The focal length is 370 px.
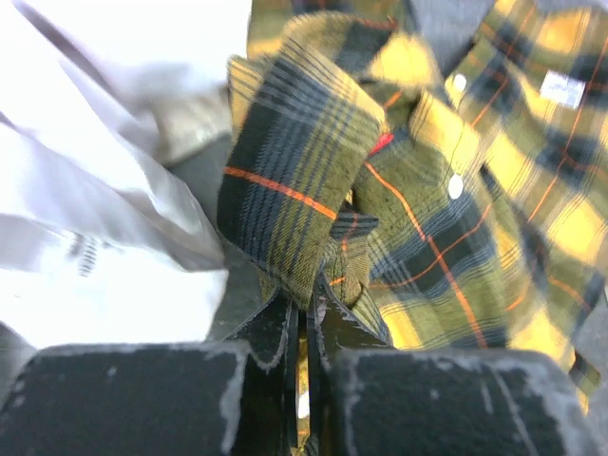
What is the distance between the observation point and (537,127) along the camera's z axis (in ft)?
1.226

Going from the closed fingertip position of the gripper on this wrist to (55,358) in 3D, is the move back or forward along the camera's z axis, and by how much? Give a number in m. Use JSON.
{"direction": "back", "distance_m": 0.115}

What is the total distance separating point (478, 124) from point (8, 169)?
0.346 m

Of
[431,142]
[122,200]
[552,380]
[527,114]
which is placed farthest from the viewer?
[527,114]

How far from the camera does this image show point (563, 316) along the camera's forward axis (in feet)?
1.034

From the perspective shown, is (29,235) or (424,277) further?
(424,277)

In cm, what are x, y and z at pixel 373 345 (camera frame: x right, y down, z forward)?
(1.3, 2.4, 7.7)

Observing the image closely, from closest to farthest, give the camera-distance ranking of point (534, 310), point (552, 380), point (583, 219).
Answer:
1. point (552, 380)
2. point (534, 310)
3. point (583, 219)

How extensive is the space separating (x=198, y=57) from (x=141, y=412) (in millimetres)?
248

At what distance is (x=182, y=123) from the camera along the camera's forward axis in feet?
0.967

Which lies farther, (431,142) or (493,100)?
(493,100)

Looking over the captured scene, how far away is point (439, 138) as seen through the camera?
23.2 centimetres

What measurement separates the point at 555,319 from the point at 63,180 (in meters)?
0.365

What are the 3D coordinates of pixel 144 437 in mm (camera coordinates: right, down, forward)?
(-13, 17, 30)

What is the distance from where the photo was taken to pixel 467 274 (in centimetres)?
25.2

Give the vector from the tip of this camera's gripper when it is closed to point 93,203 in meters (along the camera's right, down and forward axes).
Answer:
(-0.104, -0.031, 0.032)

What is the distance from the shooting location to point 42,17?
177 millimetres

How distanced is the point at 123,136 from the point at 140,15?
2.78 inches

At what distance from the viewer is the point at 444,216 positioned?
9.39 inches

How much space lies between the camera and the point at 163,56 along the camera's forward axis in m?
0.215

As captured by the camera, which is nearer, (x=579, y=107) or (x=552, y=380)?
(x=552, y=380)

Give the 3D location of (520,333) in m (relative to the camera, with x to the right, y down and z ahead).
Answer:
(0.160, 0.081, 0.279)

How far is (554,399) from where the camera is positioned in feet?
0.103

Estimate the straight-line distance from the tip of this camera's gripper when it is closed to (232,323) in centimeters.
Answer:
18.2

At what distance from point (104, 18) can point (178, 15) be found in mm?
39

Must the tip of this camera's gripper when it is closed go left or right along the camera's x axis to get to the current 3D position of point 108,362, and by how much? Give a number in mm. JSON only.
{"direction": "left", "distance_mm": 16}

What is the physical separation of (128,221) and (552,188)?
35.9cm
